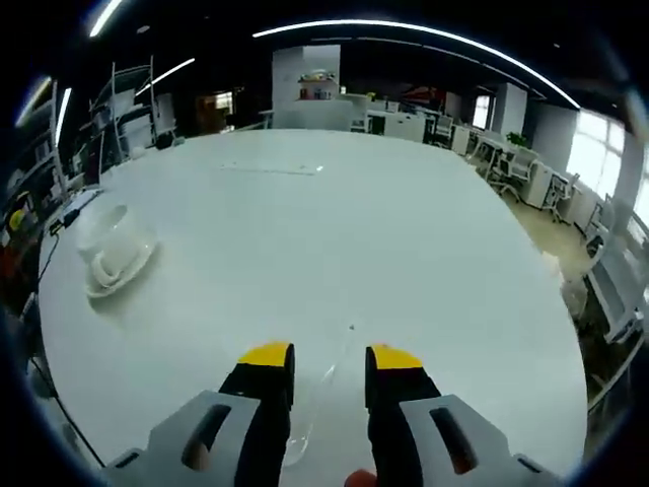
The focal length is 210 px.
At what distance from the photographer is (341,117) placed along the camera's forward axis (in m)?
0.942

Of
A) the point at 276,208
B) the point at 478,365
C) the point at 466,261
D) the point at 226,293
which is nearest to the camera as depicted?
the point at 478,365

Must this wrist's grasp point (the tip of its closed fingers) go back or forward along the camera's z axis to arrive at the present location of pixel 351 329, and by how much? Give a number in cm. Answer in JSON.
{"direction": "forward", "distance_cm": 3.8}

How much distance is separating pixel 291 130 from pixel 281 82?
4.895 m

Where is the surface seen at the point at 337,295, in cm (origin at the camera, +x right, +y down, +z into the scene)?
(0.7, 4.6, 19.2)

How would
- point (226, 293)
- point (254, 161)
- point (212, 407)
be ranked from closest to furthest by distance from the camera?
point (212, 407) → point (226, 293) → point (254, 161)

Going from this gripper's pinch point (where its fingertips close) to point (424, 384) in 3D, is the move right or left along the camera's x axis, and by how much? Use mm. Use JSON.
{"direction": "right", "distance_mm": 27}

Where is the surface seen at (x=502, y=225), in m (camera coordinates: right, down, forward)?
(0.324, -0.036, 0.303)

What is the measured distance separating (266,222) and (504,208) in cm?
49.5

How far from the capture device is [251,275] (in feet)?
0.680

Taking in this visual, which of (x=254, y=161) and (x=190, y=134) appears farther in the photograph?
(x=190, y=134)

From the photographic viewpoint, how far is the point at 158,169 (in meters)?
0.551

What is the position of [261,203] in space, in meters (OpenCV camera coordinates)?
(-0.108, -0.066, 0.323)

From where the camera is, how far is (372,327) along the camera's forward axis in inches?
6.56

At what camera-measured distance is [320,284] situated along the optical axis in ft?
0.664

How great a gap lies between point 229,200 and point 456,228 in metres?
0.372

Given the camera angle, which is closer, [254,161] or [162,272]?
[162,272]

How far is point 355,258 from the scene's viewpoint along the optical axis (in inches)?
9.13

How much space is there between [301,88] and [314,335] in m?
4.221

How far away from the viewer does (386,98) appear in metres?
4.089

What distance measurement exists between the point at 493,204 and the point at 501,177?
11.769ft

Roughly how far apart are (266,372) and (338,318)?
105 millimetres

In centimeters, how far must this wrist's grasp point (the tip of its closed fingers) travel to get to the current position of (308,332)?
4.7

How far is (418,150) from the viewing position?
66.5 centimetres

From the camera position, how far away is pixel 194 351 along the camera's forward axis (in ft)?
0.447

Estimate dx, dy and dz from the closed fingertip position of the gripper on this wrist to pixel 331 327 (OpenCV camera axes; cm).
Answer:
(-1.0, 1.2, 3.9)

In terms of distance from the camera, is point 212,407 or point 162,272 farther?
point 162,272
